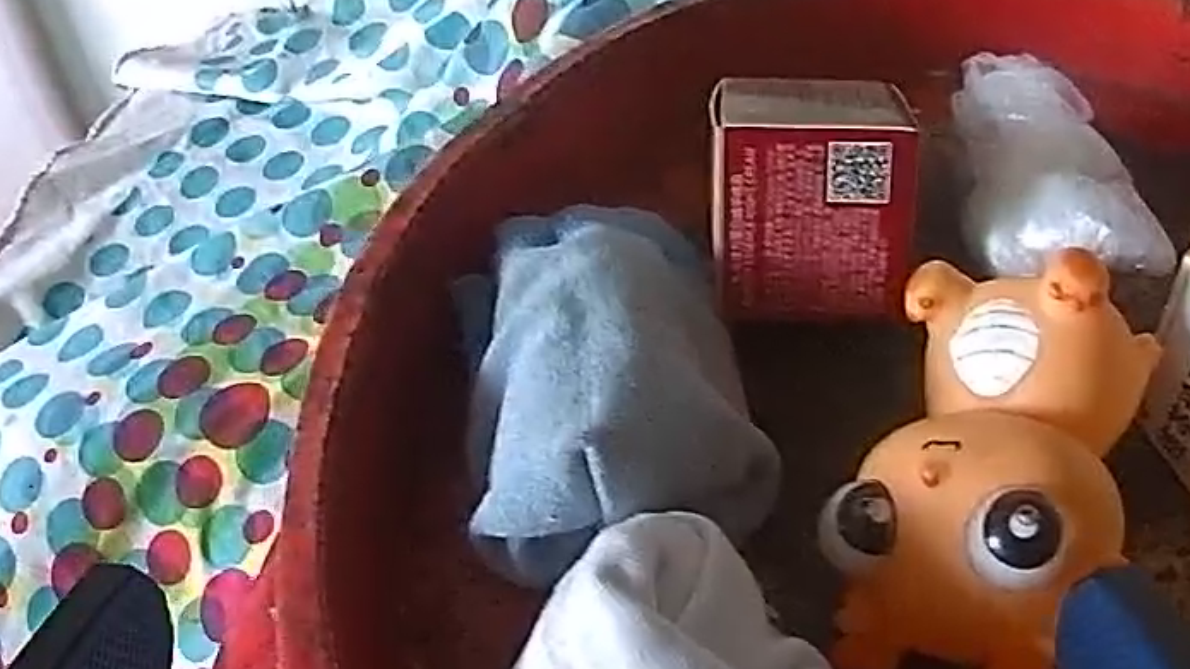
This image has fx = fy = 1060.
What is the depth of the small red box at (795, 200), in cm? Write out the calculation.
Actual span ≈ 4.4 cm
Endpoints: (711, 199), (918, 203)
Apparent span = sqrt((918 - 711)^2 + (203 - 199)^2) = 207 px
Distance from the camera = focal length * actual span / apparent span = 1060 * 4.4 / 207 = 22.5 cm
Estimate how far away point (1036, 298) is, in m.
0.185
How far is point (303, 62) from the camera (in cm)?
58.0
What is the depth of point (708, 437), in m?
0.188
